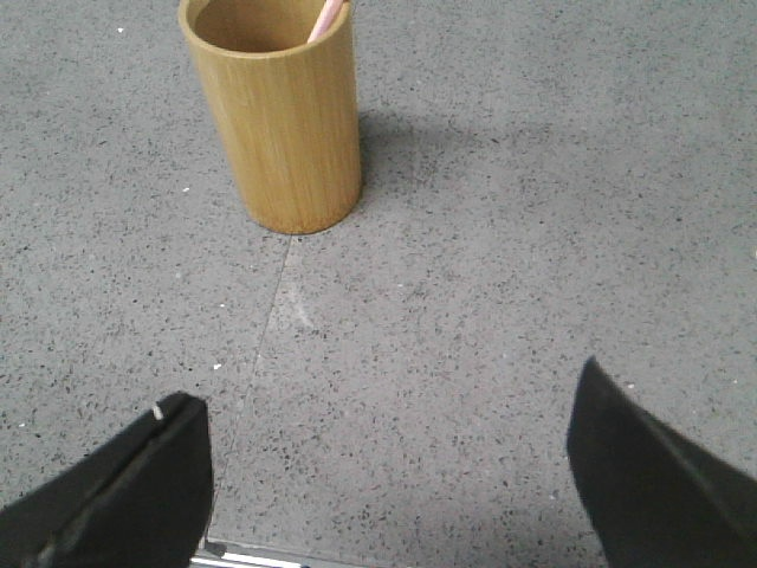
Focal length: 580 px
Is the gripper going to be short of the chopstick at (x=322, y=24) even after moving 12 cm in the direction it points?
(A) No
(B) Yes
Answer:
B
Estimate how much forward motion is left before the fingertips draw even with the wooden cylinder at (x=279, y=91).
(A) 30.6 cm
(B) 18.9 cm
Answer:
B
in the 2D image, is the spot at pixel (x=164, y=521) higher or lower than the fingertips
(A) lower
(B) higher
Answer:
A
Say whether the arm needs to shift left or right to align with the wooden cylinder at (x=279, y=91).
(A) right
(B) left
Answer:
B
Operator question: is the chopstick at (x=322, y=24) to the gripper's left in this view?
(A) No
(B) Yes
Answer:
B
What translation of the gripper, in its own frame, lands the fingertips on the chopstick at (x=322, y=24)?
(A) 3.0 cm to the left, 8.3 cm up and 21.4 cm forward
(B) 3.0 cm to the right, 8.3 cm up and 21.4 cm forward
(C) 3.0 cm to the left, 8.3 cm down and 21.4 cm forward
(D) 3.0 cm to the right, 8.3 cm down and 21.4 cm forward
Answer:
A
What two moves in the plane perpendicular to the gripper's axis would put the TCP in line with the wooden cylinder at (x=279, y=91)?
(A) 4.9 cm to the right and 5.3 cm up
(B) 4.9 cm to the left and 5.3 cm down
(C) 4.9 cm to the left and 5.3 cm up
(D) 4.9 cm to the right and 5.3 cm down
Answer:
C
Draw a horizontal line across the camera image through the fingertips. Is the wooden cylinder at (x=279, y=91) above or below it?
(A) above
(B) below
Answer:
A
